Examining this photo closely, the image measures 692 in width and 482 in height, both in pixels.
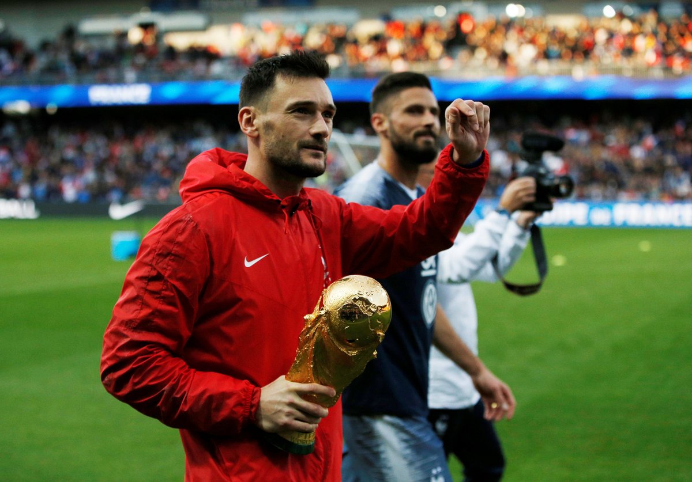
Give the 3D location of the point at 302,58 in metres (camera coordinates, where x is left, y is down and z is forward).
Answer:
(0.13, -0.54, 2.38)

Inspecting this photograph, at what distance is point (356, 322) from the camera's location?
74.7 inches

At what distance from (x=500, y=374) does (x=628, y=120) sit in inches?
997

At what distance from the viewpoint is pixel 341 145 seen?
20438mm

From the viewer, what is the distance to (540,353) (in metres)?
8.49

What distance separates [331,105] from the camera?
2393mm

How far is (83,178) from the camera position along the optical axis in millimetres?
33656

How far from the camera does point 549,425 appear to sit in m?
6.22

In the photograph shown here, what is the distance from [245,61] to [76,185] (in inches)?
352

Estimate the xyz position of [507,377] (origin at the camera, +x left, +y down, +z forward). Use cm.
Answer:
(-152, 129, 754)

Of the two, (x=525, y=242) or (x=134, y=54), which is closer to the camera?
(x=525, y=242)

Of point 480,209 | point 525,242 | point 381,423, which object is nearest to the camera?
point 381,423

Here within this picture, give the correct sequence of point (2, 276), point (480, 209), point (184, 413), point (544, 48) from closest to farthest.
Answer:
point (184, 413) → point (2, 276) → point (480, 209) → point (544, 48)

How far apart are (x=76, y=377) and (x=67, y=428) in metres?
1.52

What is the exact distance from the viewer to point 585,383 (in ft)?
24.0

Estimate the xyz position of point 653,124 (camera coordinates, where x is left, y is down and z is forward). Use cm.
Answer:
(-1161, -442, 3020)

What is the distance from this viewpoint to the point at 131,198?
3075cm

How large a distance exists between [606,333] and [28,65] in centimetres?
3552

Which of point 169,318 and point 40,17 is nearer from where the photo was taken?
point 169,318

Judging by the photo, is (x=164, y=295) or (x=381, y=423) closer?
(x=164, y=295)

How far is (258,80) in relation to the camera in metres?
2.39

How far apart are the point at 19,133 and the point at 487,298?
33.1 m

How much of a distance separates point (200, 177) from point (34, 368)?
6.41 metres
